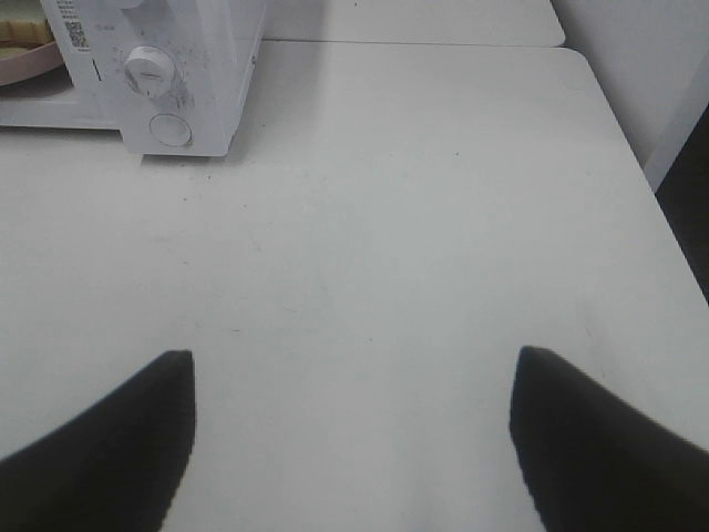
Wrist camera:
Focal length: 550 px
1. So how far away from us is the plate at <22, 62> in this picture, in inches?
The depth is 19.1 inches.
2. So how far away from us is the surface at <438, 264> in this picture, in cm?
The surface at <438, 264> sits about 45.2 centimetres away.
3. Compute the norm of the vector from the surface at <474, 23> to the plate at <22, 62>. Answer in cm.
I get 52.3 centimetres.
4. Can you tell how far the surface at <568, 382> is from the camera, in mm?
About 99 millimetres from the camera.
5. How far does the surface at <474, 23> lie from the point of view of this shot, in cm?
Its depth is about 72.7 centimetres.
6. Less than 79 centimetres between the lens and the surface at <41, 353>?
yes
